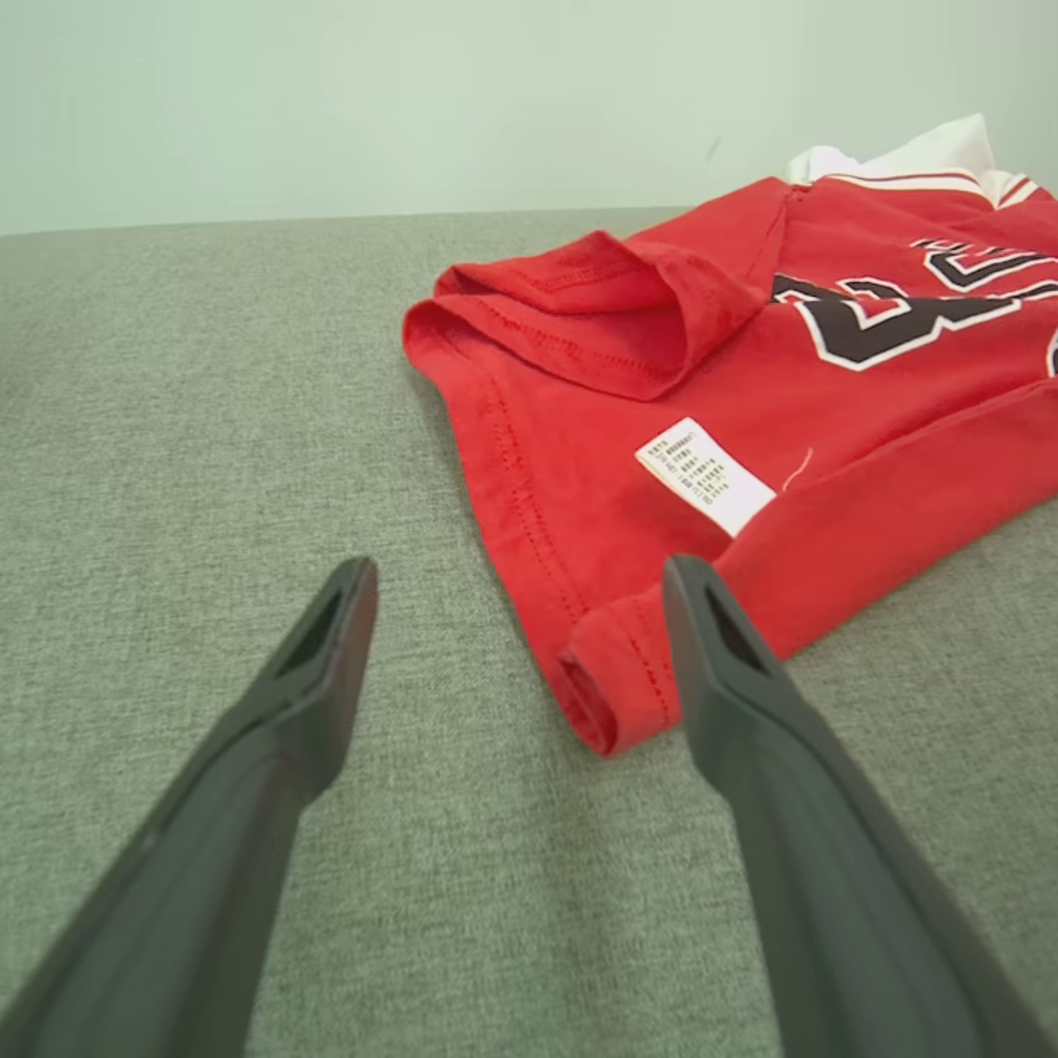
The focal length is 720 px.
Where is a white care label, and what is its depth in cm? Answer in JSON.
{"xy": [682, 457], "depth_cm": 18.3}
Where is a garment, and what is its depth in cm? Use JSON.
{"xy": [925, 340], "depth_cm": 24.7}
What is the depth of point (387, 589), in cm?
18.0
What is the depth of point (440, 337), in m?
0.236
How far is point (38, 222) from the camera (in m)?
0.525
